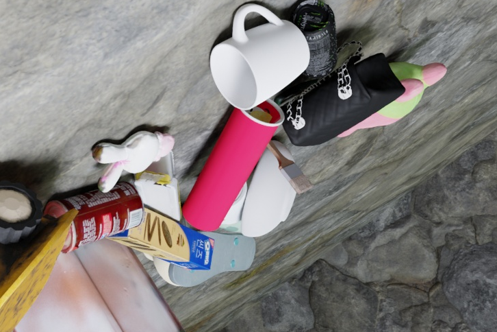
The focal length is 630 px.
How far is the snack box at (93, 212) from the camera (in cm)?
86.1
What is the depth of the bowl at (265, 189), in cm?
110.8
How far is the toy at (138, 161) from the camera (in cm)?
80.6
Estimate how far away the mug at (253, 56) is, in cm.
71.3
